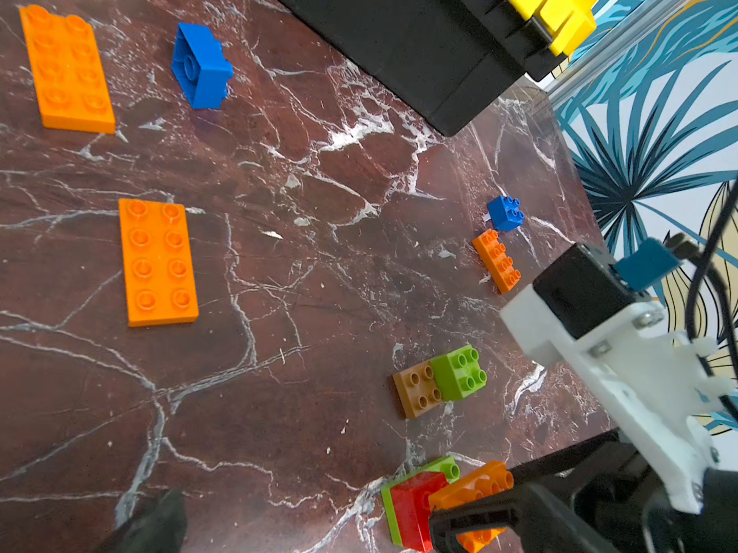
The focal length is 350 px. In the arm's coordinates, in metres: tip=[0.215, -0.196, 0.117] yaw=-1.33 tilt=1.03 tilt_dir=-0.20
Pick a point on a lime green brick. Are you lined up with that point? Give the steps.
Lime green brick: at (462, 378)
Spot straight below the gripper: (228, 488)
Error right in the image ~ 0.151 m
Error up in the image ~ 0.065 m
Image right, in the arm's axes = (cos(yaw), sin(yaw)) = (cos(-1.33), sin(-1.33)) = (0.238, -0.971)
Image up, in the arm's axes = (-sin(yaw), cos(yaw)) = (0.971, 0.238)
Move = error right * image right + error up * image up = 0.151 * (0.238, -0.971) + 0.065 * (0.971, 0.238) = (0.099, -0.131) m
Goal = tip + move = (0.215, -0.196) + (0.099, -0.131) = (0.314, -0.327) m
Distance to move = sqrt(0.099**2 + (-0.131)**2) = 0.164 m
Lined up (within 0.02 m)? 0.164 >= 0.02, so no
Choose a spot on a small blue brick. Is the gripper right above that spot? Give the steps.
Small blue brick: at (202, 68)
Spot straight below the gripper: (228, 488)
Error right in the image ~ -0.055 m
Error up in the image ~ 0.219 m
Image right, in the arm's axes = (cos(yaw), sin(yaw)) = (cos(-1.33), sin(-1.33)) = (0.238, -0.971)
Image up, in the arm's axes = (-sin(yaw), cos(yaw)) = (0.971, 0.238)
Move = error right * image right + error up * image up = -0.055 * (0.238, -0.971) + 0.219 * (0.971, 0.238) = (0.200, 0.106) m
Goal = tip + move = (0.215, -0.196) + (0.200, 0.106) = (0.415, -0.090) m
Distance to move = sqrt(0.200**2 + 0.106**2) = 0.226 m
Lined up (within 0.02 m)? 0.226 >= 0.02, so no
